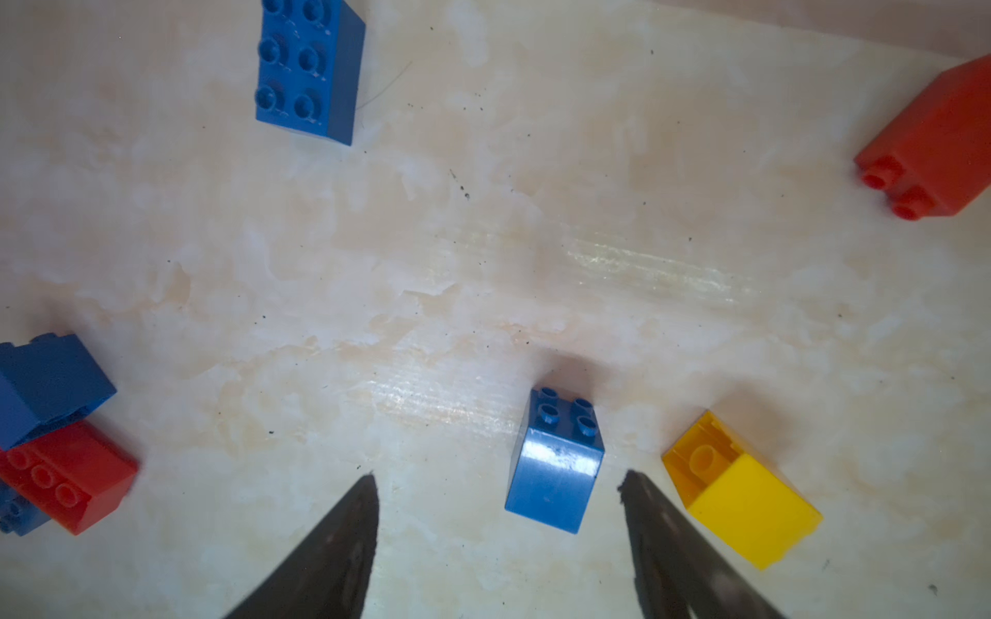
Estimate how far the blue brick at 559,452 sits to the left or right of the gripper tips.

Right: 25 mm.

The gripper must shift which way to line up with the yellow cube, left or right?

Right.

What advance is still needed to bring the fingertips level with the blue brick at 559,452?

36 mm.

In the eye-in-hand camera, how far vertically is the yellow cube from the gripper's approach line?

Down: 37 mm.

